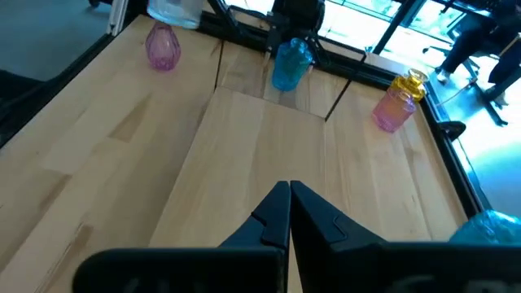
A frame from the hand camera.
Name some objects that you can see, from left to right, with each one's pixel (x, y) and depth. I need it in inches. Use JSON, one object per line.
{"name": "pink glass vase", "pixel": [163, 46], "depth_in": 18.1}
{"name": "pink glass vase", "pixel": [396, 106], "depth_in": 21.7}
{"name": "yellow glass vase", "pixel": [413, 82], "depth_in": 22.4}
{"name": "blue glass object", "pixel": [491, 226], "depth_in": 14.2}

